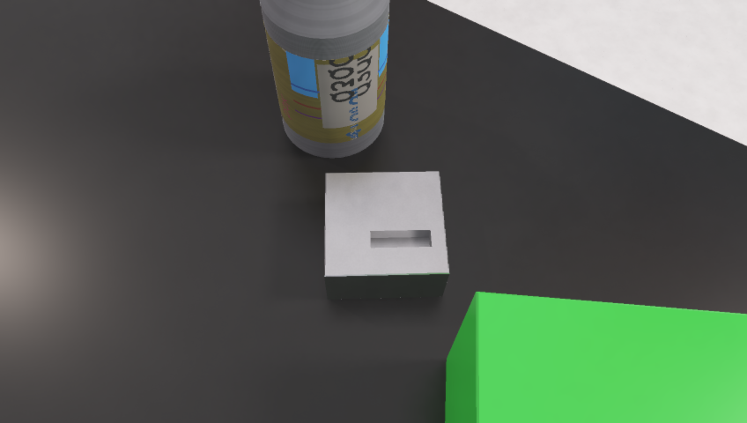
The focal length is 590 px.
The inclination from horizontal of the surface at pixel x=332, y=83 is 90 degrees.
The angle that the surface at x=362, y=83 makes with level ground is 90 degrees.
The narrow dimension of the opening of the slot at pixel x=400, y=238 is 1 cm.
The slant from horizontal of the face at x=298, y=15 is 56 degrees.
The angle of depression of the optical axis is 60 degrees.
